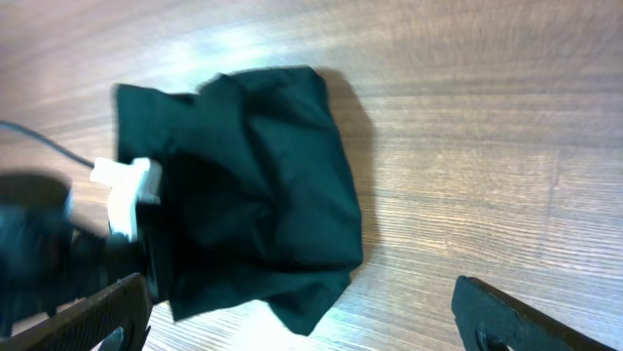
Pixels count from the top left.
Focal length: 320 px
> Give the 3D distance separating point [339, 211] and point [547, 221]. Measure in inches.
7.0 inches
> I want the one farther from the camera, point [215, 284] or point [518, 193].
Point [215, 284]
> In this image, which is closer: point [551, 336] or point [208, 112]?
Point [551, 336]
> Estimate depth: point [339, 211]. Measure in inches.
12.3 inches
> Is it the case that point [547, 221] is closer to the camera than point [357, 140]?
Yes
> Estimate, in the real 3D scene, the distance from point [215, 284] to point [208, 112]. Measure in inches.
7.0 inches
